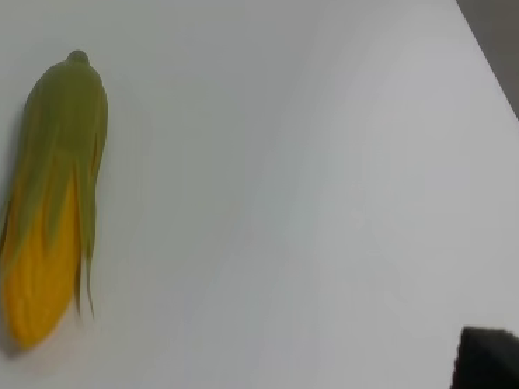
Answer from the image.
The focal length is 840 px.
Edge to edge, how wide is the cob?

Around 4.9 cm, I'd say.

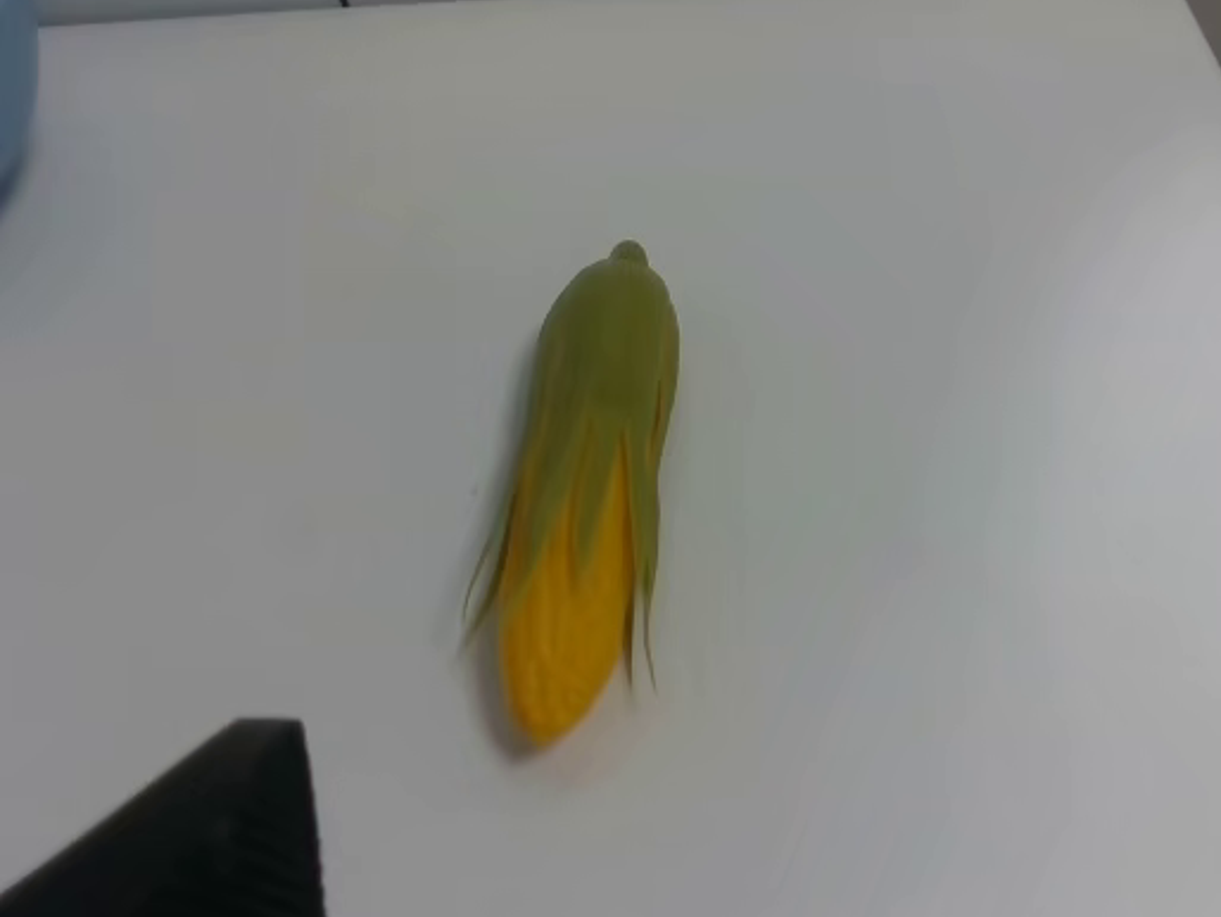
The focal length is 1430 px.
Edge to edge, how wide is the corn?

Around 4.8 cm, I'd say.

